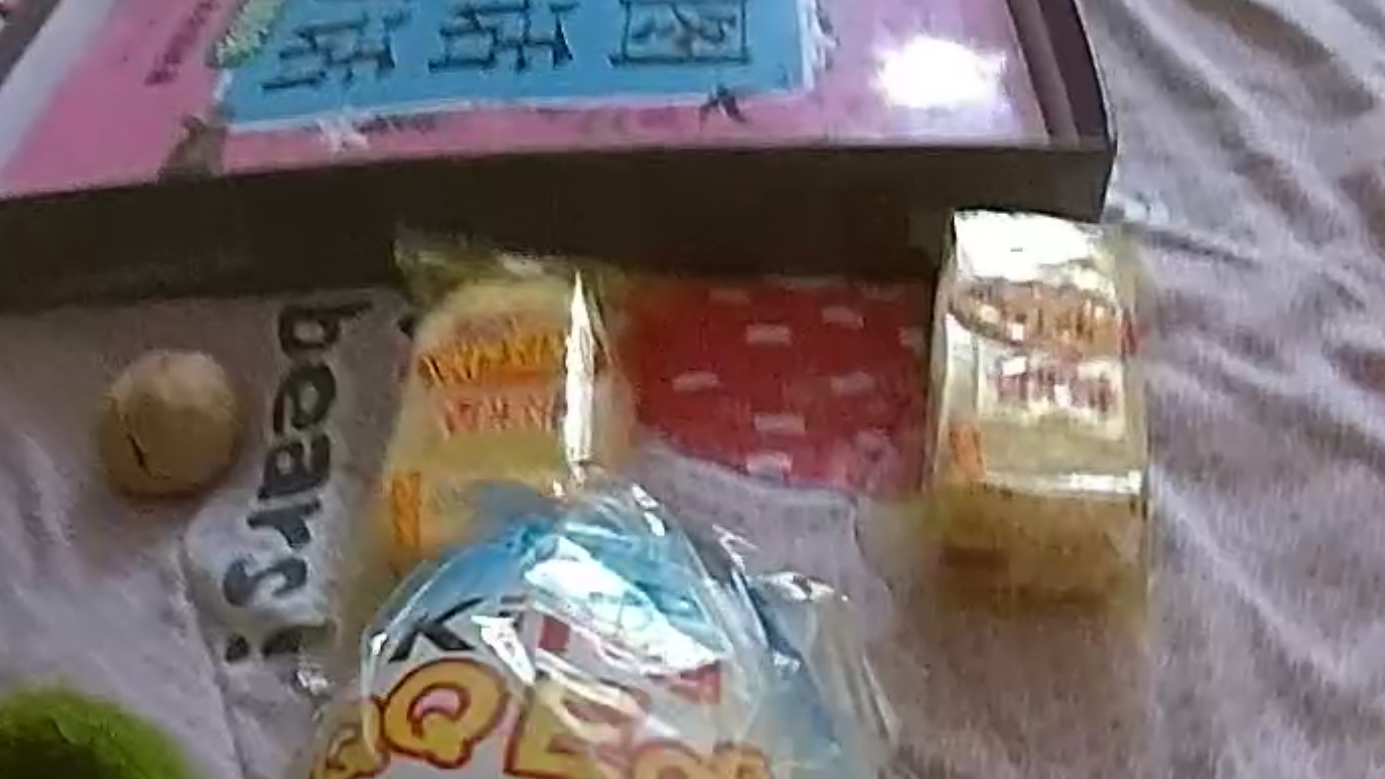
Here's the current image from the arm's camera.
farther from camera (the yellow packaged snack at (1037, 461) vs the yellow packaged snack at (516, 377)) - the yellow packaged snack at (516, 377)
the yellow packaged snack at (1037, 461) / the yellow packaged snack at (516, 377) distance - 9 centimetres
